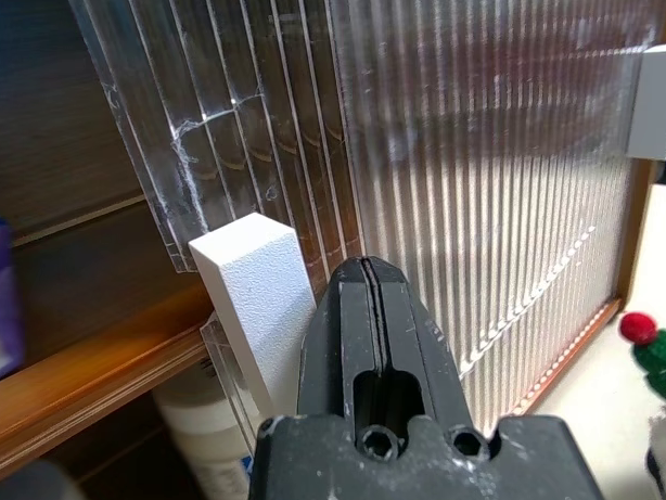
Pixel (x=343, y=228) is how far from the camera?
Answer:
12 cm
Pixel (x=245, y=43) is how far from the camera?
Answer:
9 cm
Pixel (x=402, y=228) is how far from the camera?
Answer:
13 cm
